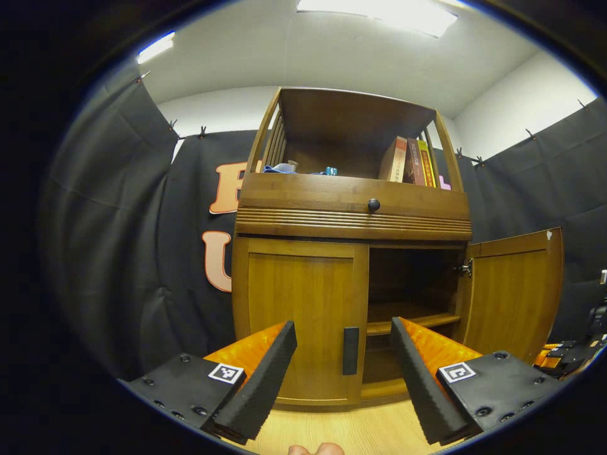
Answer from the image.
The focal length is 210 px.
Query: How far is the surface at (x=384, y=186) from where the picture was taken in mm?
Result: 420
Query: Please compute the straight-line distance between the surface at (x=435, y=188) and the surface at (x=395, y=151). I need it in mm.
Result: 261
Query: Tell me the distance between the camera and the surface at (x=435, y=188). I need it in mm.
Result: 419
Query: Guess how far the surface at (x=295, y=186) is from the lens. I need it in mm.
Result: 422
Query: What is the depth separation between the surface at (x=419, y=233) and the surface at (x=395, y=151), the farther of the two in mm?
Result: 208
